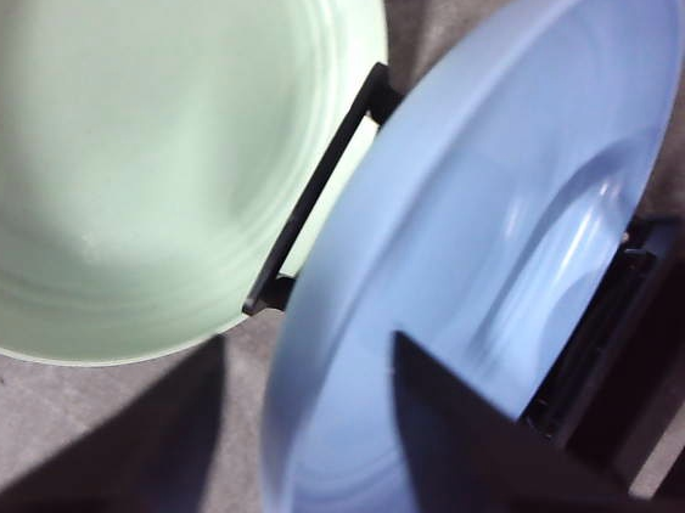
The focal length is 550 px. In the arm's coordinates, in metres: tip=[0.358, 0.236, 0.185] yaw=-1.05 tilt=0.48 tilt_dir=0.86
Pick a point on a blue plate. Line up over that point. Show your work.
Blue plate: at (470, 238)
Where the gripper would land: (309, 351)
Error right in the image ≈ 0.041 m
Error up in the image ≈ 0.028 m
Image right, in the arm's axes = (cos(yaw), sin(yaw)) = (cos(-1.05), sin(-1.05)) = (0.498, -0.867)
Image up, in the arm's axes = (-sin(yaw), cos(yaw)) = (0.867, 0.498)
Move = error right * image right + error up * image up = 0.041 * (0.498, -0.867) + 0.028 * (0.867, 0.498) = (0.045, -0.022) m
Target = tip + move = (0.358, 0.236) + (0.045, -0.022) = (0.403, 0.214) m
Length of the move = sqrt(0.045^2 + (-0.022)^2) = 0.050 m
Lined up already (within 0.02 m)? 0.050 >= 0.02, so no
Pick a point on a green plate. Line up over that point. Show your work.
Green plate: at (132, 94)
Where the gripper would land: (309, 351)
Error right in the image ≈ -0.076 m
Error up in the image ≈ 0.081 m
Image right, in the arm's axes = (cos(yaw), sin(yaw)) = (cos(-1.05), sin(-1.05)) = (0.498, -0.867)
Image up, in the arm's axes = (-sin(yaw), cos(yaw)) = (0.867, 0.498)
Move = error right * image right + error up * image up = -0.076 * (0.498, -0.867) + 0.081 * (0.867, 0.498) = (0.032, 0.106) m
Target = tip + move = (0.358, 0.236) + (0.032, 0.106) = (0.390, 0.342) m
Length of the move = sqrt(0.032^2 + 0.106^2) = 0.111 m
Lined up already (within 0.02 m)? 0.111 >= 0.02, so no
